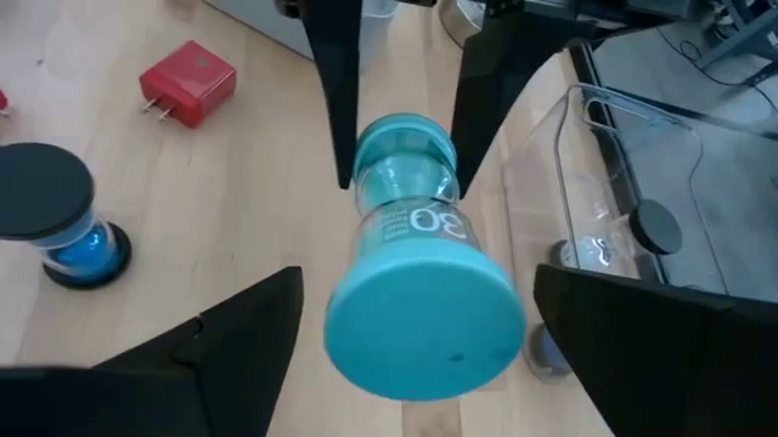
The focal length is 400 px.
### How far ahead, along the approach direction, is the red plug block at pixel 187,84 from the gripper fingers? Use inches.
8.6

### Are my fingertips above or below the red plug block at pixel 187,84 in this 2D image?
Below

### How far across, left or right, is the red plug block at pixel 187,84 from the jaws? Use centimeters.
16.2 to the left

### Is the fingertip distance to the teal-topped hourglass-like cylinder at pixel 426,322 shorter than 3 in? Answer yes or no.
Yes

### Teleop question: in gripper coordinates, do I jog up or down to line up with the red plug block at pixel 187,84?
up

